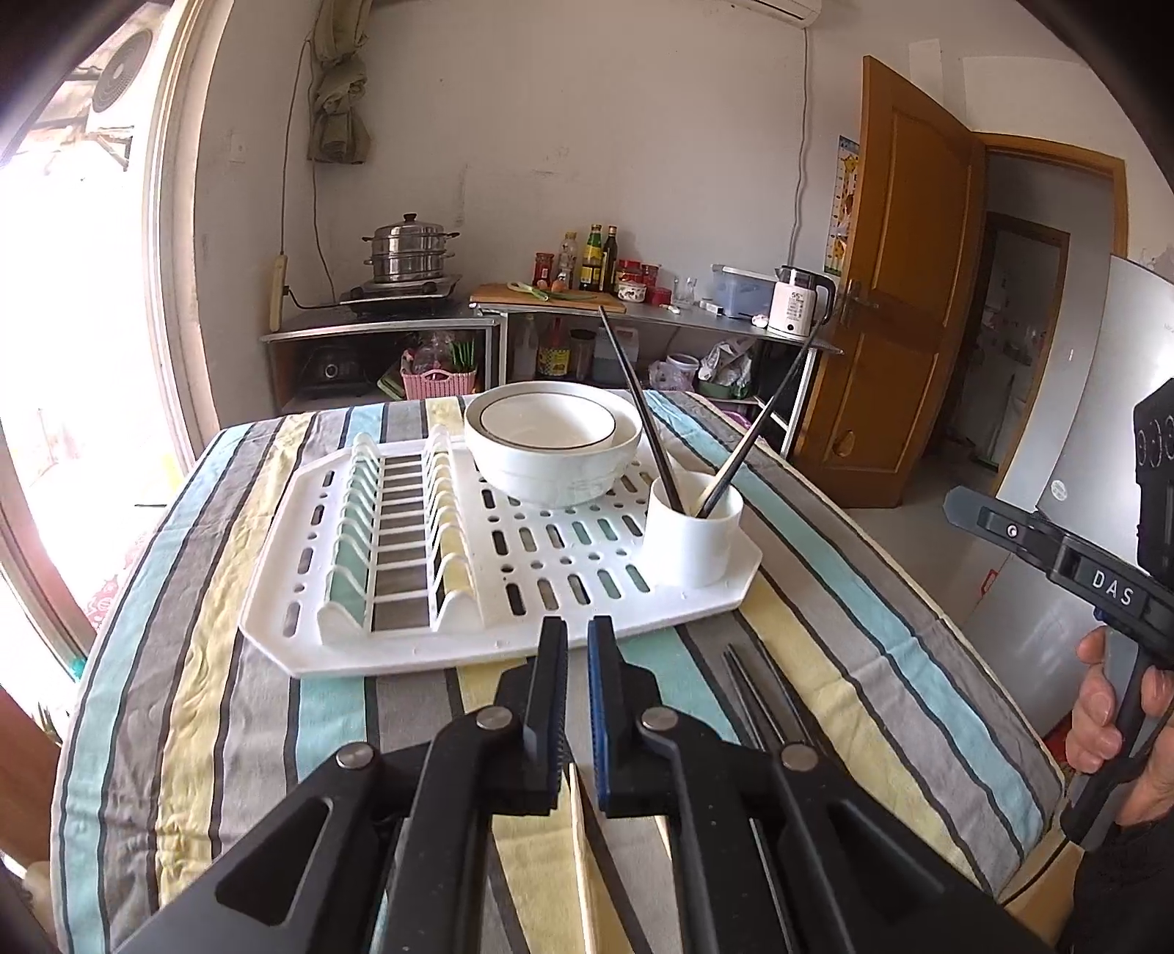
### What sign is the white dish rack tray seen at (393,561)'s horizontal offset from centre if rightward counts as positive, negative or positive? Answer in JSON.
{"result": "negative"}

### Which way should the white dish rack tray seen at (393,561) be pushed to move it toward the nearest side edge of the photo, right or left? Answer in JSON.
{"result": "left"}

